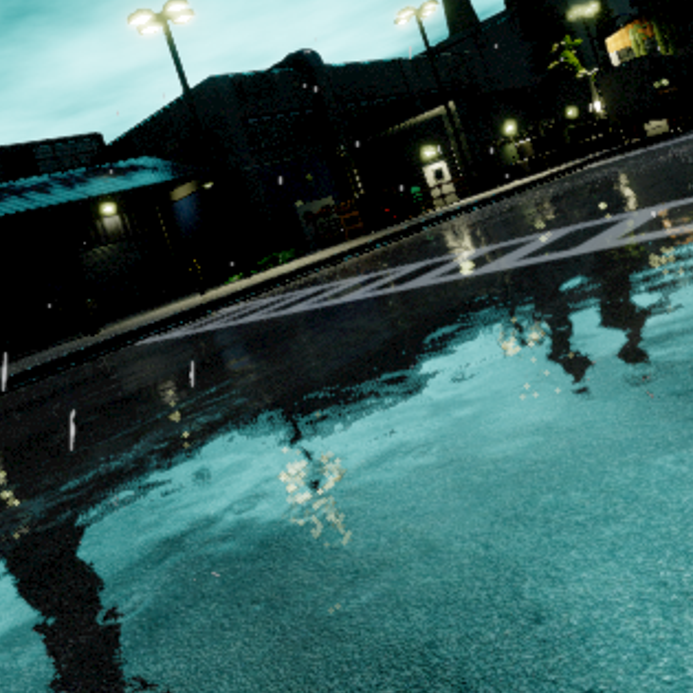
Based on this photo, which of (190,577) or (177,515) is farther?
(177,515)

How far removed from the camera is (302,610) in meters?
2.56

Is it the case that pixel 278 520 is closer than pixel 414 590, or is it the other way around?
pixel 414 590

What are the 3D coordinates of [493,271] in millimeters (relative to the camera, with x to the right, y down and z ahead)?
(1847, -1000, 8966)

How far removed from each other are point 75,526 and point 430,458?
2.18m

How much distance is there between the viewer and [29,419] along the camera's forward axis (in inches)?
371

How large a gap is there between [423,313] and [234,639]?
5.39 m

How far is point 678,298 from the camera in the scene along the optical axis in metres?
4.91

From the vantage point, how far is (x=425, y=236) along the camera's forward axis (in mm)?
20432

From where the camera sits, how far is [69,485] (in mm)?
5280

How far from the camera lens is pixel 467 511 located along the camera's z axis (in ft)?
9.44

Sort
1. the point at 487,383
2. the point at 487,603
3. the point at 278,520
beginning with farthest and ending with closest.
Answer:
the point at 487,383
the point at 278,520
the point at 487,603

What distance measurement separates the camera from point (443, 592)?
2393 mm

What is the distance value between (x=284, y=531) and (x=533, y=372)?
187 cm

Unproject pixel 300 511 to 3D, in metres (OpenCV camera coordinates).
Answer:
(-0.22, 0.73, 3.41)

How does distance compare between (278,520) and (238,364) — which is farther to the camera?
(238,364)

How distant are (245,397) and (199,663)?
3.95 m

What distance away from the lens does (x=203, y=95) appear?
1378 inches

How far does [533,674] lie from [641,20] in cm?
5367

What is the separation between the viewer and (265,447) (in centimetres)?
460

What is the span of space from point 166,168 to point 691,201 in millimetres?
31157

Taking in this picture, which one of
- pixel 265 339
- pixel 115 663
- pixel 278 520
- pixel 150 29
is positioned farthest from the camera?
pixel 150 29

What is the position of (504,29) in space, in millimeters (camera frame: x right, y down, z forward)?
(15991, -32263, 68011)
